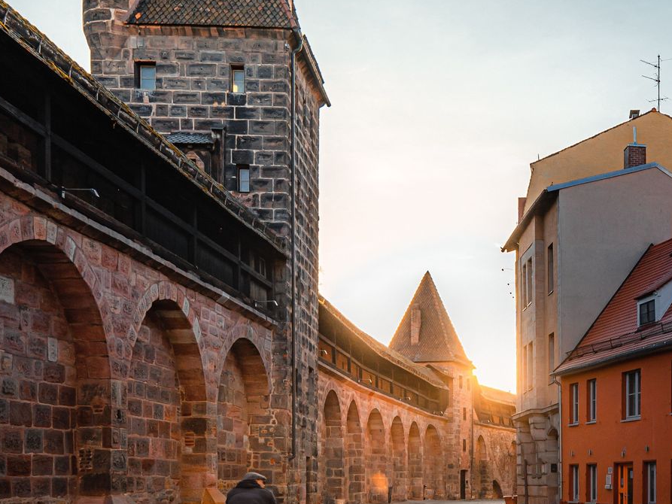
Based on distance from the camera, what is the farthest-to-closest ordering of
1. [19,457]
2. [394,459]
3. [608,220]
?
1. [394,459]
2. [608,220]
3. [19,457]

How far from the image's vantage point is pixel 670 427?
25.8 m

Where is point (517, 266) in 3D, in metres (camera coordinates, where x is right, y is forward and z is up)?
(6.32, 41.06, -0.51)

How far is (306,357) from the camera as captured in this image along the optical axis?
2790 cm

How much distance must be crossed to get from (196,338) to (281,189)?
24.9ft

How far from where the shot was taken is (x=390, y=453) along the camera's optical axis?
48483mm

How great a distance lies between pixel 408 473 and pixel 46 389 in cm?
4167

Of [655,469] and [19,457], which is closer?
[19,457]

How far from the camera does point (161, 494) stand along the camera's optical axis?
1831 cm

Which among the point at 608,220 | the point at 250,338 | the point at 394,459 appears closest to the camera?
the point at 250,338

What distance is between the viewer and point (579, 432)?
31.1 metres

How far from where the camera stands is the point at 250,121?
26144 mm

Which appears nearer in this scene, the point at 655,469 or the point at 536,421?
the point at 655,469

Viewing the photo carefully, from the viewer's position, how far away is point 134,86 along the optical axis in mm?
26016

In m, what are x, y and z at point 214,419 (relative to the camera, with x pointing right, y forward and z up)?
(-2.05, 19.87, -2.82)

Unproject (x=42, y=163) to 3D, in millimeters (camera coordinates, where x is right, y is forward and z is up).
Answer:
(-3379, 13596, 1018)

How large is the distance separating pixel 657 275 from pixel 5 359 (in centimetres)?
2045

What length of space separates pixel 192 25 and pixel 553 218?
12899 mm

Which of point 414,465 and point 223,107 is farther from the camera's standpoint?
point 414,465

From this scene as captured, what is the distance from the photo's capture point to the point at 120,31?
85.1 ft

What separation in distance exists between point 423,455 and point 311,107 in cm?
3031

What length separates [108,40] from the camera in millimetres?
25922

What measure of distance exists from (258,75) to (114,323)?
11.8 m
